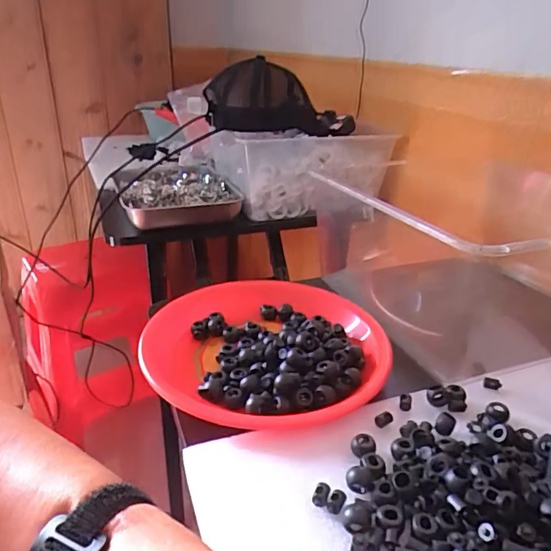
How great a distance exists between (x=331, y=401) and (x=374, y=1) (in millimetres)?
1093

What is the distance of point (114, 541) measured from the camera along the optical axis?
21.0cm

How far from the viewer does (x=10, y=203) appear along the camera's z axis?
1.43m

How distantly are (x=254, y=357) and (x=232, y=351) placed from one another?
0.094 ft

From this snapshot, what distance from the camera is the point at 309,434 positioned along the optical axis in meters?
0.35

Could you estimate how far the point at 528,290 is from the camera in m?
0.64

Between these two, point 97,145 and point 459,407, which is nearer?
point 459,407

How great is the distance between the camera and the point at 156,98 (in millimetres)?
1197

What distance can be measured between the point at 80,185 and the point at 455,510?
5.022 ft

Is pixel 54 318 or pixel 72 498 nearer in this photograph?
pixel 72 498

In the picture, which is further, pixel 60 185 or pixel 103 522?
pixel 60 185

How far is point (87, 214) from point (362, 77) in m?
1.05

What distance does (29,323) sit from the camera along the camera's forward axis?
100.1 centimetres

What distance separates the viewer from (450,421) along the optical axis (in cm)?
36.2

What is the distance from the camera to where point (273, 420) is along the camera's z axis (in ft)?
1.18

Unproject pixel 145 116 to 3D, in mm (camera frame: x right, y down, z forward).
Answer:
(-329, -402, 1197)

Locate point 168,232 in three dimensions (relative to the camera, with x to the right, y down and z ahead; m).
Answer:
(-0.166, -0.066, 0.735)

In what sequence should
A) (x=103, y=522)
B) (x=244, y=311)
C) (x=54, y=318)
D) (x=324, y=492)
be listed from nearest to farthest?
(x=103, y=522)
(x=324, y=492)
(x=244, y=311)
(x=54, y=318)

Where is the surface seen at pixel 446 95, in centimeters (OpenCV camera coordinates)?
(28.1, -29.7, 77.8)

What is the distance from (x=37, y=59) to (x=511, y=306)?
1.29 m

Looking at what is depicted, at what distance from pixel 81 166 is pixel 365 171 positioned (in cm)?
97.8

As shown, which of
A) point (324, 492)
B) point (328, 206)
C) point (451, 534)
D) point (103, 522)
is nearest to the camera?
point (103, 522)

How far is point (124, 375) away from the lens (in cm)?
119.6
